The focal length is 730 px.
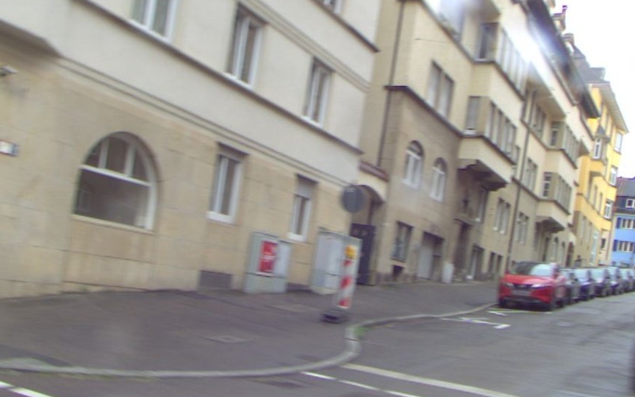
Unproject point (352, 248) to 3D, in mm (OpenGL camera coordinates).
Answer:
(1066, -1505, -22403)

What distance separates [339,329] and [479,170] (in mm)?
20533

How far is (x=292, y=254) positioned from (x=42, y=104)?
912cm

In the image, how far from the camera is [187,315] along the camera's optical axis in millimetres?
13341

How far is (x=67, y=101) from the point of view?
12.9m

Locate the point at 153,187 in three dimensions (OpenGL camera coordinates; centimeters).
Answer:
(-350, 23, -1542)

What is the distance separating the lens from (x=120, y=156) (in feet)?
54.7

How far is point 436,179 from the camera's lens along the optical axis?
30.5m

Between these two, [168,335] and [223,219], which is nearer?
[168,335]

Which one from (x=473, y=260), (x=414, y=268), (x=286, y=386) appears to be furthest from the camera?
(x=473, y=260)

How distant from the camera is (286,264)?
19.3m

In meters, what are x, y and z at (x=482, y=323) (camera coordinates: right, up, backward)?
(4.62, -3.38, -20.36)

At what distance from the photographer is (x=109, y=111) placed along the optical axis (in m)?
13.8

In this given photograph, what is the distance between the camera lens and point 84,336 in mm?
9862

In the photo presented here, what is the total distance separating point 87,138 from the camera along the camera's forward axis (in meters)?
13.4

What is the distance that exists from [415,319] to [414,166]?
1092 centimetres

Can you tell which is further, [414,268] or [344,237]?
[414,268]

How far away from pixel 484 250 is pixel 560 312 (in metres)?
11.5

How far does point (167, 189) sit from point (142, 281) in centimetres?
199

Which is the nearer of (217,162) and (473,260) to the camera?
(217,162)

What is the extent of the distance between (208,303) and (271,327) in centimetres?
271

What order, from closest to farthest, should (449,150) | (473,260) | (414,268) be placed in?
(414,268) → (449,150) → (473,260)

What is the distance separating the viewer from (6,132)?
11841 millimetres
